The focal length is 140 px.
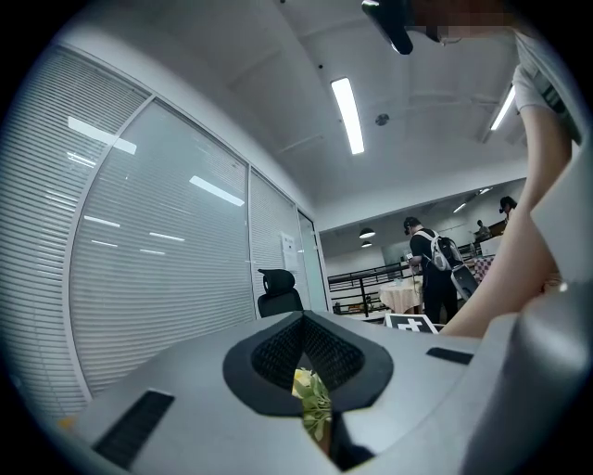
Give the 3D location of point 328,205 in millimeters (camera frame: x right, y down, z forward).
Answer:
(715, -797, 3207)

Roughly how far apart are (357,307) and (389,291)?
227.1 cm

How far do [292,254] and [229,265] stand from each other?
3.125 feet

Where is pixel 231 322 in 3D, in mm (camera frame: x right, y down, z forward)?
(-427, 531, 765)

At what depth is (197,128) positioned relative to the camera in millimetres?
806

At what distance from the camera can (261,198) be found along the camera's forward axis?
1.47 metres

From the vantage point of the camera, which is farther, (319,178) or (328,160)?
(319,178)

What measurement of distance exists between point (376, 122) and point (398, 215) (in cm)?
510.7

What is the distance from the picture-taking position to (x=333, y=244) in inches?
229.44

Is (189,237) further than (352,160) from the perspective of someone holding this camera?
No

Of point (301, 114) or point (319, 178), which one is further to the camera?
point (319, 178)

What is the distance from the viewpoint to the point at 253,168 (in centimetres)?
141.5

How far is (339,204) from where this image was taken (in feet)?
10.17

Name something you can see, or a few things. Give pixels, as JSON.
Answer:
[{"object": "flowers", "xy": [314, 400]}, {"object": "backpack", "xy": [448, 252]}]

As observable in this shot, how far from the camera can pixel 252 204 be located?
1291 mm

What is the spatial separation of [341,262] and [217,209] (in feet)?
17.97

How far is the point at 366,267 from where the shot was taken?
18.153 feet

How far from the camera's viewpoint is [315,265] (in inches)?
101.08
